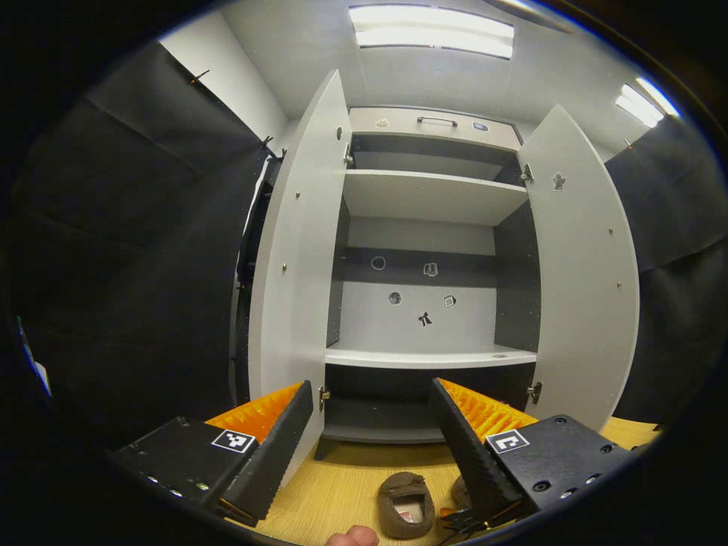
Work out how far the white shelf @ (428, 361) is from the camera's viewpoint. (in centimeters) ~42.3 centimeters
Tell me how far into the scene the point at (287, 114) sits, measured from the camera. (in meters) ~2.002 meters
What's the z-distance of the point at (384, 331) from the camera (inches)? ~27.1 inches
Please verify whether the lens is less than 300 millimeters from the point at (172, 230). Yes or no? no
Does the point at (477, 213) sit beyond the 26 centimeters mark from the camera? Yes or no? yes
